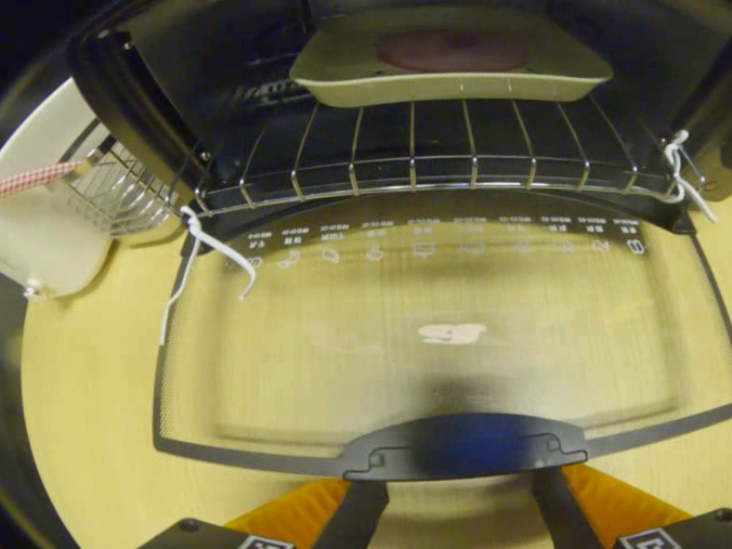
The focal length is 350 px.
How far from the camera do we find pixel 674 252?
0.494 ft

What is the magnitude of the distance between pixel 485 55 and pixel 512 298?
16.1cm

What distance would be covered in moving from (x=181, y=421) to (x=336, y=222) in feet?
0.54

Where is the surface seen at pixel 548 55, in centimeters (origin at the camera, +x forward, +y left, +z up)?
(14.1, -9.1, 14.9)

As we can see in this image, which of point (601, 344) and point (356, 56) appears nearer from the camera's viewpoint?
point (601, 344)

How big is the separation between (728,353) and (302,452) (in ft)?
0.83

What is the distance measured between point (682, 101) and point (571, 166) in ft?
0.27

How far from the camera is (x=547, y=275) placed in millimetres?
163

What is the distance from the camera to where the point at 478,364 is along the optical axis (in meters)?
0.15

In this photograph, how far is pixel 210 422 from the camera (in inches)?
6.55

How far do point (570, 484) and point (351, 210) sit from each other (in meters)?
0.19

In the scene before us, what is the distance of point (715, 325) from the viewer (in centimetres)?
12.4

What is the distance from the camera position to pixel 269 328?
183mm

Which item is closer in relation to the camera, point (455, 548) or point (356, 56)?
point (455, 548)

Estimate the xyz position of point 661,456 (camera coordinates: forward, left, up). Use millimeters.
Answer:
(105, -146, -106)

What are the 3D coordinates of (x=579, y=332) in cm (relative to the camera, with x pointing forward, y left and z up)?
(14.6, -10.5, -3.2)

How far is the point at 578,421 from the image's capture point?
0.414 feet

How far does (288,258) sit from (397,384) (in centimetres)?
10.2

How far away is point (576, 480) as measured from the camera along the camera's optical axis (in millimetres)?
89

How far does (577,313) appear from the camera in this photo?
15.1cm
